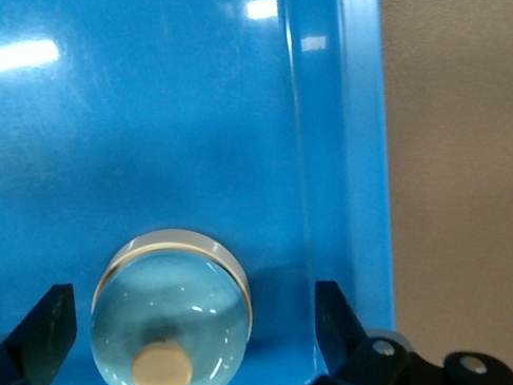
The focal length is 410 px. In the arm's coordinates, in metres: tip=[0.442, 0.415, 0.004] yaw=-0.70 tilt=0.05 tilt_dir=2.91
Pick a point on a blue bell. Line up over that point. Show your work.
Blue bell: at (171, 313)
Going straight down, the gripper lands at: (194, 289)
Gap right in the picture ≈ -0.005 m
Gap up in the picture ≈ 0.005 m (as if seen from straight overhead; perspective puts the point's pixel below the landing spot)
Picture right, in the arm's axes = (cos(yaw), sin(yaw)) = (cos(-0.70), sin(-0.70)) = (0.765, -0.644)
Picture up, in the arm's axes = (-sin(yaw), cos(yaw)) = (0.644, 0.765)
Move = gap right · picture right + gap up · picture up = -0.005 · (0.765, -0.644) + 0.005 · (0.644, 0.765) = (-0.001, 0.007) m
Goal = tip + move = (0.442, 0.415) + (-0.001, 0.007) = (0.441, 0.422) m
Length of the move = √((-0.001)² + 0.007²) = 0.007 m
Lined up before moving (within 0.02 m)? 0.007 < 0.02, so yes
